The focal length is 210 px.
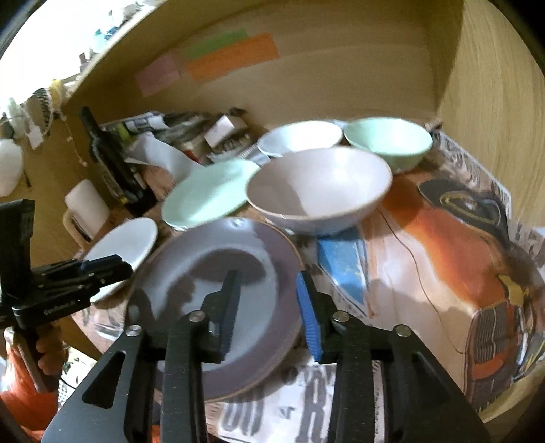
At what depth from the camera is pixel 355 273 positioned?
167 millimetres

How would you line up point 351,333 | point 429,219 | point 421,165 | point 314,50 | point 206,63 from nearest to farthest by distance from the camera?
point 351,333
point 429,219
point 421,165
point 314,50
point 206,63

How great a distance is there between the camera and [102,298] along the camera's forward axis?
0.738ft

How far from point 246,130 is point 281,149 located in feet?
0.368

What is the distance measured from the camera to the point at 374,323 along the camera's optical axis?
0.125 meters

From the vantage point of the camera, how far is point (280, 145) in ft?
1.280

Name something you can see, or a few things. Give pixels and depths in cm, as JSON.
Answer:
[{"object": "purple plate", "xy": [255, 312], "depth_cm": 16.2}, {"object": "pink bowl", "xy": [317, 187], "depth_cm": 27.4}]

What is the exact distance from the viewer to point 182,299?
0.193m

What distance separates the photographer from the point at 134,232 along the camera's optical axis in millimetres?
335

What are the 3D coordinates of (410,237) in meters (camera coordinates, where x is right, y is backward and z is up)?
(0.140, -0.169, -0.011)

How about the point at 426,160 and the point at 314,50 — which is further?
the point at 314,50

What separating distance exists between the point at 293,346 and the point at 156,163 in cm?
41.5

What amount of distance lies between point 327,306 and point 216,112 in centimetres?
49.0

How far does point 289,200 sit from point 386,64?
34.3 centimetres

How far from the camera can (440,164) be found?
0.247 meters

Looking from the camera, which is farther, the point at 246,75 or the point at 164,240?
the point at 246,75

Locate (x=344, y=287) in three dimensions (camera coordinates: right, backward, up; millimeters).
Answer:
(65, -160, -51)

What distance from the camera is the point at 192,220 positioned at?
1.030 feet
